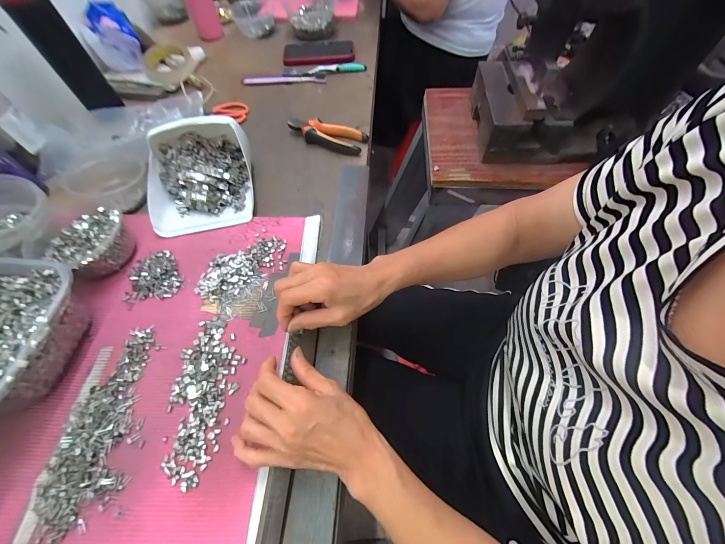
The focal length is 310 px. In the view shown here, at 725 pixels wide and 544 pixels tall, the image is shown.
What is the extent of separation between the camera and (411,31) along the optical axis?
100.6cm

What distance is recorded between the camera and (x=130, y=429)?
1.079ft

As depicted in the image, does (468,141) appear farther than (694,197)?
Yes

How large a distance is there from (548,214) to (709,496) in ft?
0.89

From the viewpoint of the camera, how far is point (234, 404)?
338mm

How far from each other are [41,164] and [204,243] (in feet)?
1.12

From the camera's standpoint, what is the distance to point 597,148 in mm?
549

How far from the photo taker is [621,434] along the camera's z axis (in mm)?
200

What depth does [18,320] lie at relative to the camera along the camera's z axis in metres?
0.36

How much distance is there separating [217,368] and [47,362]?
0.17 metres

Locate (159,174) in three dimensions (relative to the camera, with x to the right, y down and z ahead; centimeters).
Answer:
(-32.2, -15.5, 49.1)

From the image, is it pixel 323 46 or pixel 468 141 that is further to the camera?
pixel 323 46

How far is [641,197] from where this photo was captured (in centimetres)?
24.3

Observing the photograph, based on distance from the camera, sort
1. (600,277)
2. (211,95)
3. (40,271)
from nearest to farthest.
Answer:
(600,277), (40,271), (211,95)

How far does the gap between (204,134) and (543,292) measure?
54.7 centimetres

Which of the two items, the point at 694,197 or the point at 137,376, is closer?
the point at 694,197

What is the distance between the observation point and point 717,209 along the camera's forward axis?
0.611 feet

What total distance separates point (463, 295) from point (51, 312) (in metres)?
0.57

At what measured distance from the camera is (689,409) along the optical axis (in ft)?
0.54

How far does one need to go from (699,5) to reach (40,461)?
3.090ft

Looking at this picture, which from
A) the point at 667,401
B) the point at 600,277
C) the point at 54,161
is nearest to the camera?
the point at 667,401

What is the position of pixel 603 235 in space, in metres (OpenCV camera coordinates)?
(0.209, -0.031, 0.269)

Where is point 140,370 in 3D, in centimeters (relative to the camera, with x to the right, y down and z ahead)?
(-25.9, 11.5, 36.1)
